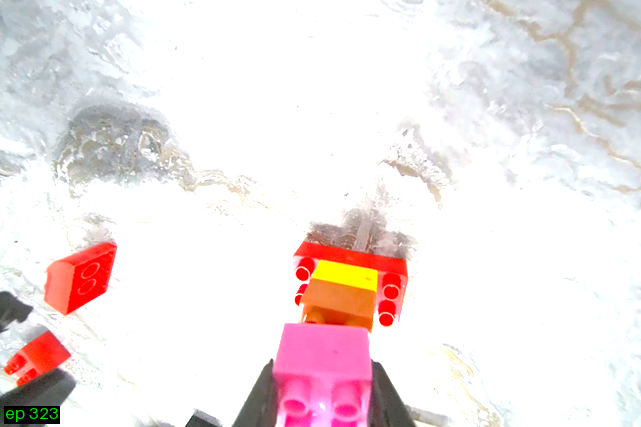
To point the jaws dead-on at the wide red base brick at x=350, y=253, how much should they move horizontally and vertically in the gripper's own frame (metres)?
right: 0.014 m; up: 0.004 m
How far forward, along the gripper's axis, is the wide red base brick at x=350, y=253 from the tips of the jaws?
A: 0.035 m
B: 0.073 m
B
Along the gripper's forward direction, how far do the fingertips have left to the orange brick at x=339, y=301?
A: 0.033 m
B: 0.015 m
A
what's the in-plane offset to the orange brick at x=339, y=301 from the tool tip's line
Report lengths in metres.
right: 0.006 m; up: 0.004 m
